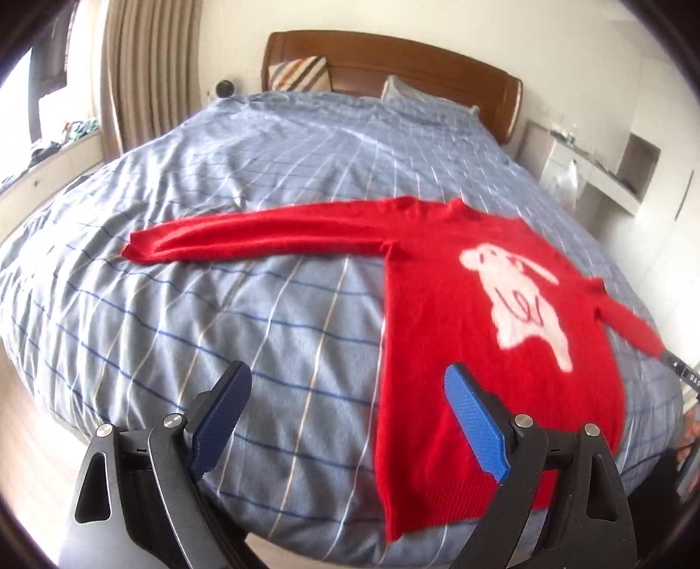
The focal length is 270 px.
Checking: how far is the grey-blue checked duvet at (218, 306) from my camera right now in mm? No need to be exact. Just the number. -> 225
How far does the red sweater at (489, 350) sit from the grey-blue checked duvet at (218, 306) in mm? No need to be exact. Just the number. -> 250
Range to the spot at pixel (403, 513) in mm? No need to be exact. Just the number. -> 127
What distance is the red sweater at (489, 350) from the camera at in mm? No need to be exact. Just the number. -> 218
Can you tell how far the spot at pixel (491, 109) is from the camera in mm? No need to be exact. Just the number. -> 1346
